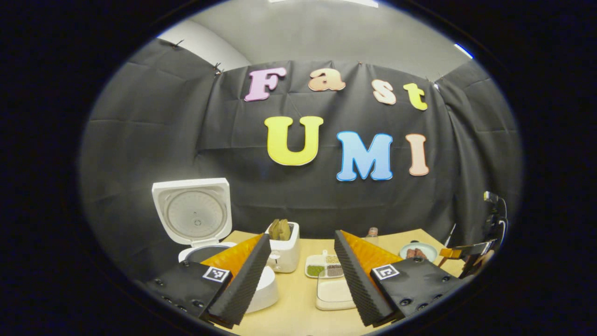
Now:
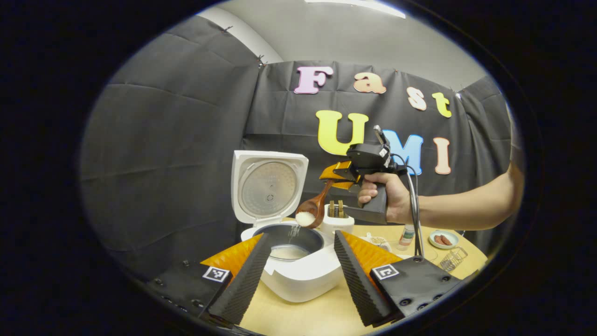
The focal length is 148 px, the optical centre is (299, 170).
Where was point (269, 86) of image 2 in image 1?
[222, 96]
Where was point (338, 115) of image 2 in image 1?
[289, 120]
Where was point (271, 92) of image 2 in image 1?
[223, 102]
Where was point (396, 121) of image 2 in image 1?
[358, 120]
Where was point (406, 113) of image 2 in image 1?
[370, 110]
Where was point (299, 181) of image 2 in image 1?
[225, 205]
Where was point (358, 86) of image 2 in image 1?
[313, 85]
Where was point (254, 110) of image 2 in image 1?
[206, 124]
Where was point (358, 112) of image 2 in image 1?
[312, 114]
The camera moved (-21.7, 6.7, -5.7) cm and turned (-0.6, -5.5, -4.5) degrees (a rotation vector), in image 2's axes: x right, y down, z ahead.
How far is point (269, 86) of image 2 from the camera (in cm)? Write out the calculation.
Same point in image 1: (222, 96)
Lens distortion: too large to triangulate
Depth ≈ 100.4 cm
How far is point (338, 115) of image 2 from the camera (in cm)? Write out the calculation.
Same point in image 1: (289, 120)
Lens distortion: too large to triangulate
Depth ≈ 91.8 cm
